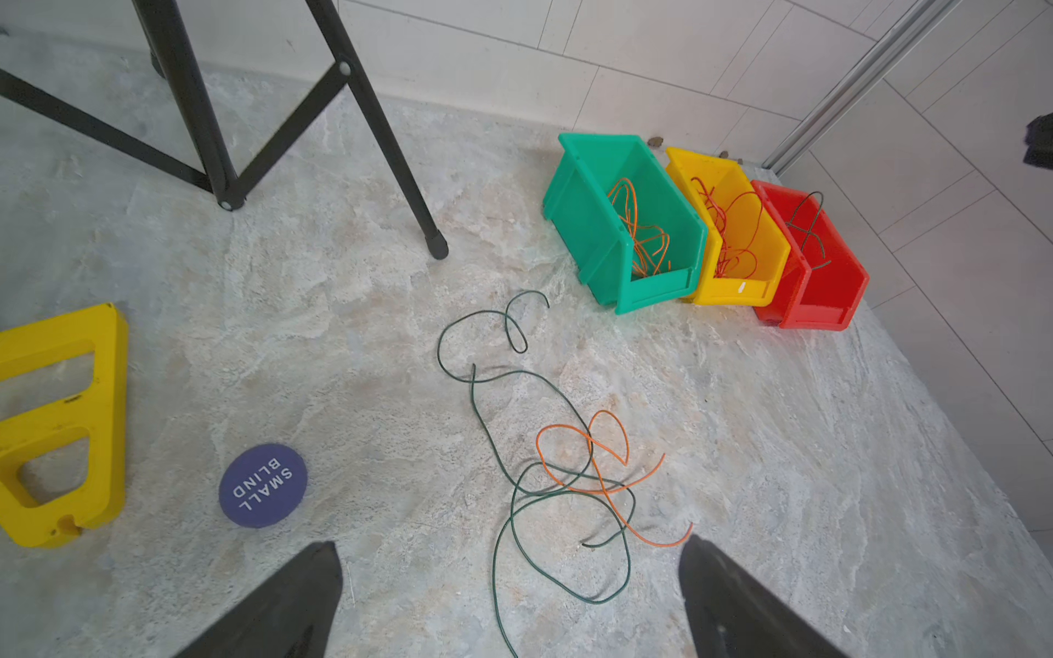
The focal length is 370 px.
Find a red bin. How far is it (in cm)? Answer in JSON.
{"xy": [824, 282], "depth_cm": 48.4}
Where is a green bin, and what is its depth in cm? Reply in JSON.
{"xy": [601, 158], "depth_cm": 42.1}
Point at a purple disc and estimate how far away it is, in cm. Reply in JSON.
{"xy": [265, 478], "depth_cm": 23.2}
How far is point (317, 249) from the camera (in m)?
0.321
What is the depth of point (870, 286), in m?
0.618
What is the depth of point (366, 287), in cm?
31.9
